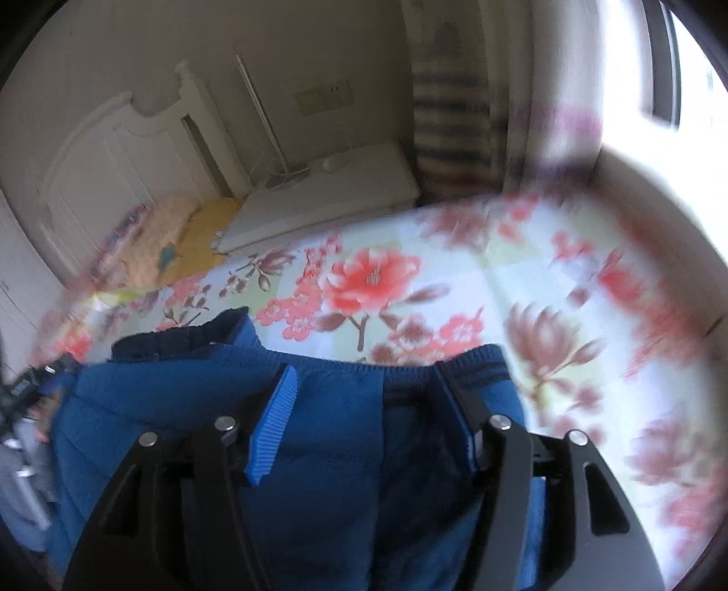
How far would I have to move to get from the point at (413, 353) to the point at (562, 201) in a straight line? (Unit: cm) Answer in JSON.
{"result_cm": 22.9}
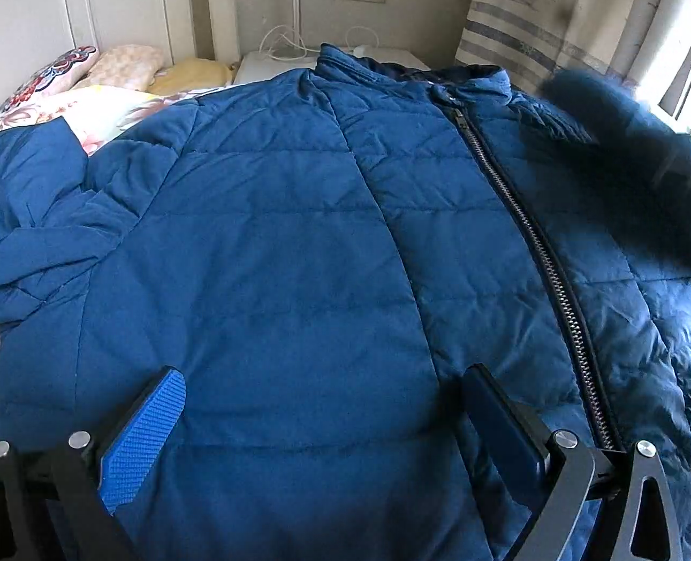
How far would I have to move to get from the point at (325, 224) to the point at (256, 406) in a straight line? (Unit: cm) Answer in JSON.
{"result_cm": 8.5}
